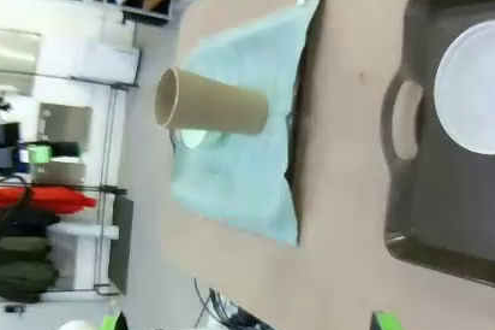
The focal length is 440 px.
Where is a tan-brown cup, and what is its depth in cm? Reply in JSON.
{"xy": [191, 101], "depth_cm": 56.8}
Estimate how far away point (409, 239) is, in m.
0.427
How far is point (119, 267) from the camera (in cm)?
412.4
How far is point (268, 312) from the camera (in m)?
0.643
